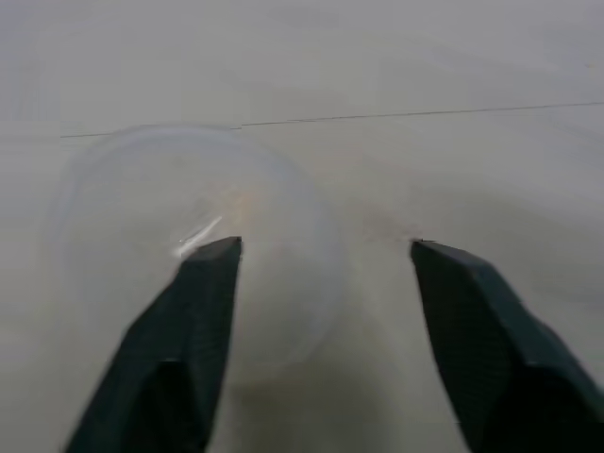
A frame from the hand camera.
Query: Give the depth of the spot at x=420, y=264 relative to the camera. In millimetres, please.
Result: 95
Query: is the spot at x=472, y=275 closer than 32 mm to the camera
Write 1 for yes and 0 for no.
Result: 0
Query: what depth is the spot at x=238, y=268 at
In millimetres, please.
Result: 94
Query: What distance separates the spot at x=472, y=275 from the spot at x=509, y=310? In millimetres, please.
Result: 10
